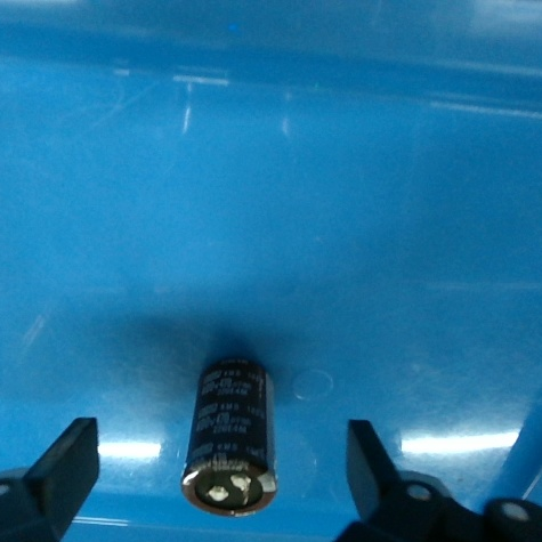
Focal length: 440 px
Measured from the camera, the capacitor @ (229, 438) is 13.8 centimetres away.
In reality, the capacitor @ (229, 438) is 2.8 centimetres wide.
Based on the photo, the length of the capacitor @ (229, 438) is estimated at 5.3 centimetres.
